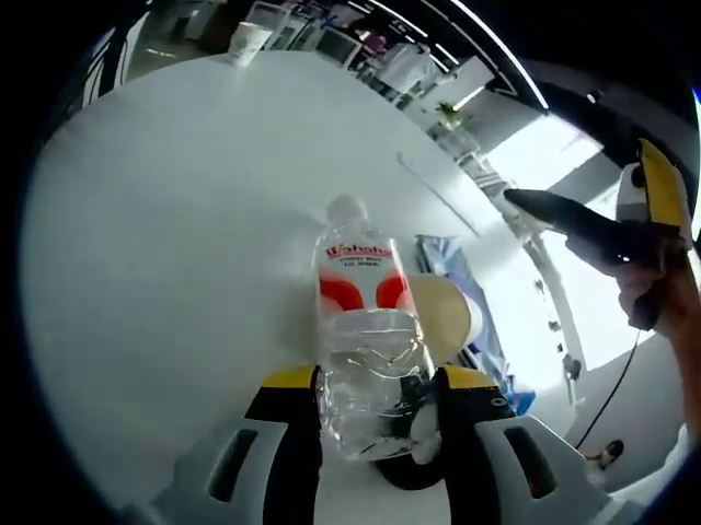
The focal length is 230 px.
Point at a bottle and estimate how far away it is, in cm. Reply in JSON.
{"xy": [374, 385], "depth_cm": 9.3}
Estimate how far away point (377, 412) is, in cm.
8.8
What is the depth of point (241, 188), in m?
0.155
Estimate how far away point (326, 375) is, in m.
0.096
